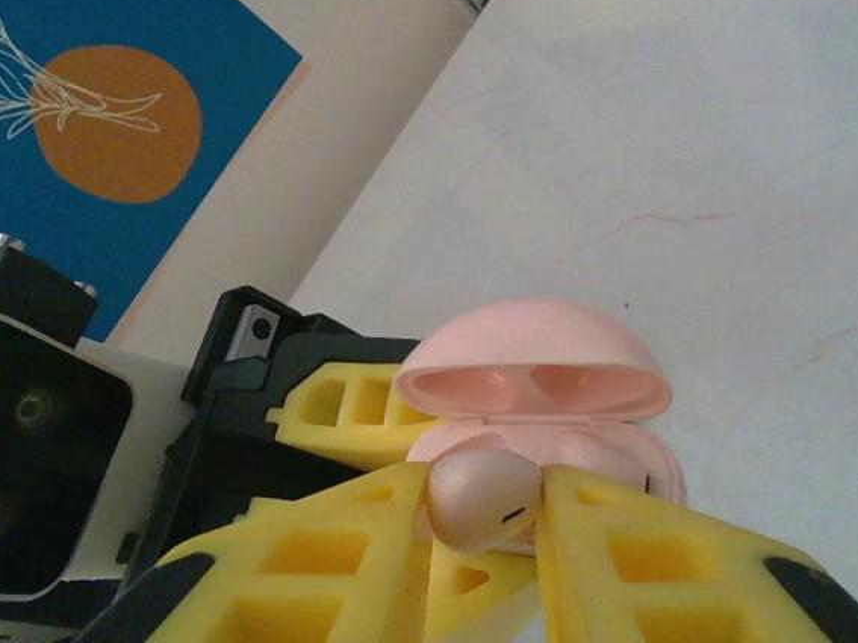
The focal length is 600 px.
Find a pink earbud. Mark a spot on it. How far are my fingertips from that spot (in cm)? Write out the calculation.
Where the fingertips would meet: at (486, 492), depth ≈ 9.4 cm
Pink earbud: at (478, 501), depth ≈ 7.9 cm
Forward = object depth − fingertip depth = 7.9 − 9.4 = -1.5 cm
Right of the fingertips ≈ -0.1 cm
Down from the fingertips ≈ -0.4 cm
Total distance = √(forward² + right² + down²) = √((-1.5)² + (-0.1)² + (-0.4)²) = 1.6 cm
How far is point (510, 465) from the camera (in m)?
0.081
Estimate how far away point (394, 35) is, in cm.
78.7
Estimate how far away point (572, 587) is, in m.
0.063
